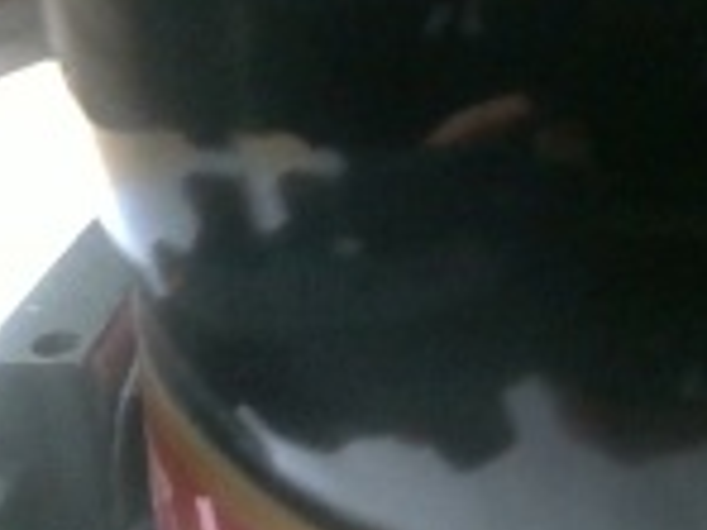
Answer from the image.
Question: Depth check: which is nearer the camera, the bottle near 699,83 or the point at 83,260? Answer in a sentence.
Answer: Comparing how far the bottle near 699,83 and the point at 83,260 are from the camera, the nearer is the bottle near 699,83.

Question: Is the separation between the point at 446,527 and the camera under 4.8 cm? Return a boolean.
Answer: false

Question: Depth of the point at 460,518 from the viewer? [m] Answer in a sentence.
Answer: Seen from the camera, the point at 460,518 lies at a depth of 0.062 m.

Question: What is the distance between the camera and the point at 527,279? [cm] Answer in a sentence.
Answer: The z-distance from the camera to the point at 527,279 is 5.1 cm.

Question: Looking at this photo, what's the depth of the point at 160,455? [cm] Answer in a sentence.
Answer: From the lens, the point at 160,455 is about 7.9 cm away.

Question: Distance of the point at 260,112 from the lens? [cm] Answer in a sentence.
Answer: Relative to the camera, the point at 260,112 sits at a depth of 5.2 cm.

